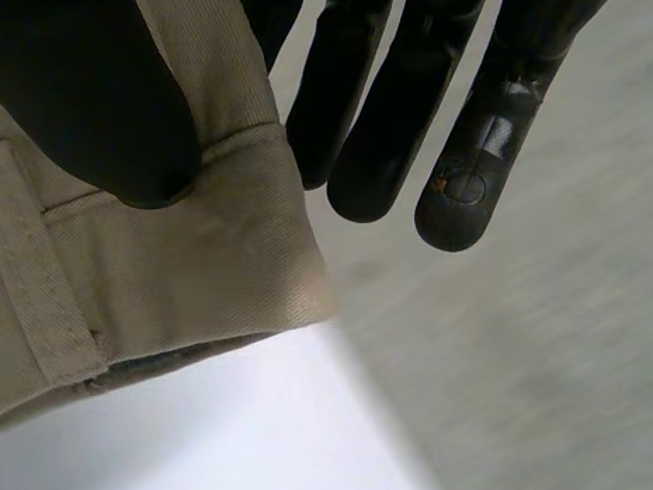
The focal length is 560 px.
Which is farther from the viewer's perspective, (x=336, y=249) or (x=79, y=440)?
(x=336, y=249)

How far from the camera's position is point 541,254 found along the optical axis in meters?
0.540

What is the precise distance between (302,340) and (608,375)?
0.284 m

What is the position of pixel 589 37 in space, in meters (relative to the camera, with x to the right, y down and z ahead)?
(0.234, -0.186, 0.509)

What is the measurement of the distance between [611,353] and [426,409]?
18.5 centimetres

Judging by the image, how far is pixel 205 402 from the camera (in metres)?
0.384

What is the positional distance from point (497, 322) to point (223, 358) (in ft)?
0.922

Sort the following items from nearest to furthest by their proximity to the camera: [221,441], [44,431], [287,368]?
[44,431]
[221,441]
[287,368]

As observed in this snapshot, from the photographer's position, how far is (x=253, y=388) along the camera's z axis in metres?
0.438

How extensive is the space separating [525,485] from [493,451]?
0.042 meters

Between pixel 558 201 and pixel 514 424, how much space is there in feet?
0.730

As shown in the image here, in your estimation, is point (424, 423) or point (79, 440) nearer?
point (79, 440)

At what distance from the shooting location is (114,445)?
11.92 inches

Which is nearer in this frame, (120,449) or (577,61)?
(120,449)

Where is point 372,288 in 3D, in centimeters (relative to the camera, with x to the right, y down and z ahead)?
(4.9, 4.7, 60.5)

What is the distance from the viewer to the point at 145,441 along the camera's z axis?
32.1 centimetres

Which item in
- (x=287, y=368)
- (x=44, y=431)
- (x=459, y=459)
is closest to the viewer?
(x=44, y=431)

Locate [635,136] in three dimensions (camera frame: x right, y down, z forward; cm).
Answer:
(27.0, -9.5, 50.3)

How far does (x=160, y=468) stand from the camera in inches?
12.60

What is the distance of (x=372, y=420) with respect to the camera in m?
0.577

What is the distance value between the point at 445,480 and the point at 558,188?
0.320 metres

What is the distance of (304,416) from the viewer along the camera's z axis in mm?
476

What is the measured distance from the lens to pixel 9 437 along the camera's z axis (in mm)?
256
